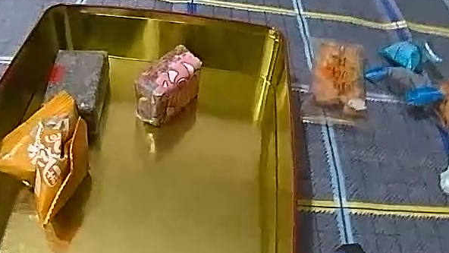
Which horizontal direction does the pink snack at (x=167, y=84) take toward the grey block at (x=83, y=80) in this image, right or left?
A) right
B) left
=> B
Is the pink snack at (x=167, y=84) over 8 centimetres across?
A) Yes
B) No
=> B
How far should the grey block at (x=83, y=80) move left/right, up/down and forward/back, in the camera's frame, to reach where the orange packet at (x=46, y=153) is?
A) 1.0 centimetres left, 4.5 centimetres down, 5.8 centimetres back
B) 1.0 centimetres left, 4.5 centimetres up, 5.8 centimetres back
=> A
